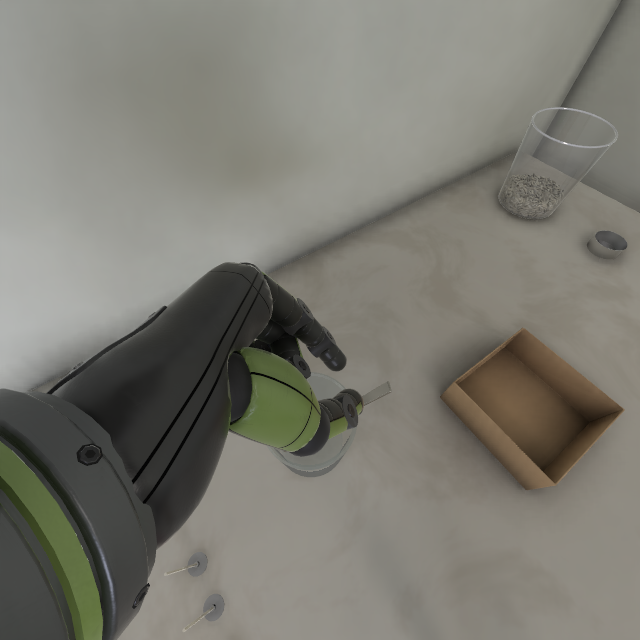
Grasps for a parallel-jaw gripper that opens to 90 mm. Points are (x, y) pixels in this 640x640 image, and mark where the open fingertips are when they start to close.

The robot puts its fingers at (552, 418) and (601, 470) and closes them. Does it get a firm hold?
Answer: Yes

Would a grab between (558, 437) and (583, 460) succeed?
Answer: Yes

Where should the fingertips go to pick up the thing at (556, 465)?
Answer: [[547, 433], [587, 472]]

